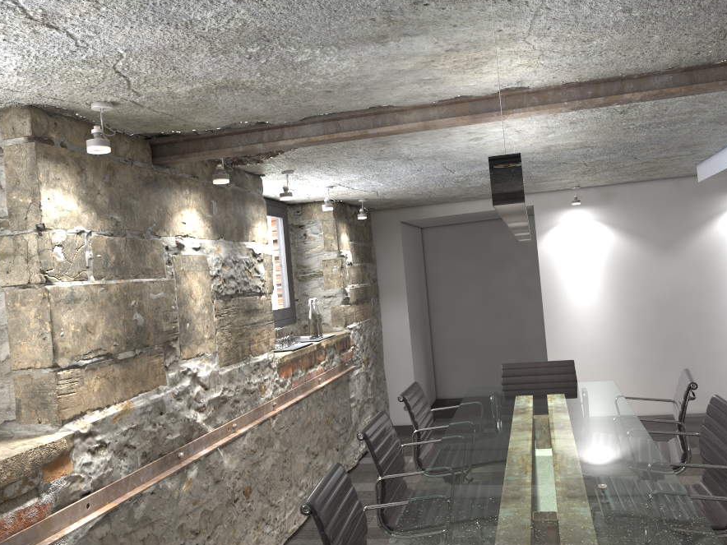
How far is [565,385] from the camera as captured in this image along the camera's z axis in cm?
455

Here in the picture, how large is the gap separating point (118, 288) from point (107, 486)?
0.71 meters

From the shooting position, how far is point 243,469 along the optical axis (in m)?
3.75

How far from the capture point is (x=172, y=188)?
128 inches

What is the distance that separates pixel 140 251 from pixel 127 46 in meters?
1.18

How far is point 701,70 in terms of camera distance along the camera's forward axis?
2652 millimetres

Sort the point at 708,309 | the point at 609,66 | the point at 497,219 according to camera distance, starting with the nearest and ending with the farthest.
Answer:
the point at 609,66
the point at 708,309
the point at 497,219

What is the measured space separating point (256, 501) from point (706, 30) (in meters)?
3.02

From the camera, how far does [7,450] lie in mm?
2180

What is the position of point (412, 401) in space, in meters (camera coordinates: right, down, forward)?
(0.27, 0.72, 4.07)

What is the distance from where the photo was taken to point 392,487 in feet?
10.7

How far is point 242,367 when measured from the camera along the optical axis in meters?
3.82

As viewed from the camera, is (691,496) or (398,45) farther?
(691,496)

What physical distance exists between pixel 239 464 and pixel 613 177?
4108mm

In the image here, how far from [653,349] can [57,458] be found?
5683 millimetres

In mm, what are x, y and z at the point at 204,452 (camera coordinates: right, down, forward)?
(-698, 789, 3204)

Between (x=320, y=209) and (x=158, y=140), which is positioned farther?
(x=320, y=209)

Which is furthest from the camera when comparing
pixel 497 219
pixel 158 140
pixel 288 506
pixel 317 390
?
pixel 497 219

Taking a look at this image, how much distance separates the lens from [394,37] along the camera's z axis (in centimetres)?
202

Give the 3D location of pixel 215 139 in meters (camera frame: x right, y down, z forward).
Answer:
(-0.63, -0.57, 3.09)

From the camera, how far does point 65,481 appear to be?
233cm

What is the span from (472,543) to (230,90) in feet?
5.27

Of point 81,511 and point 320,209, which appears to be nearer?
point 81,511
